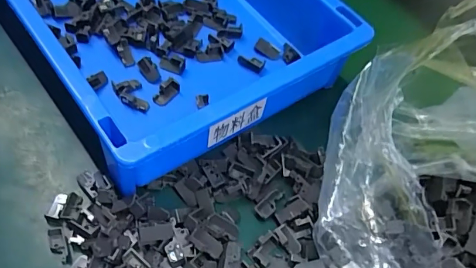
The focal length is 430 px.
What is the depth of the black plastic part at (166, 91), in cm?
33.2
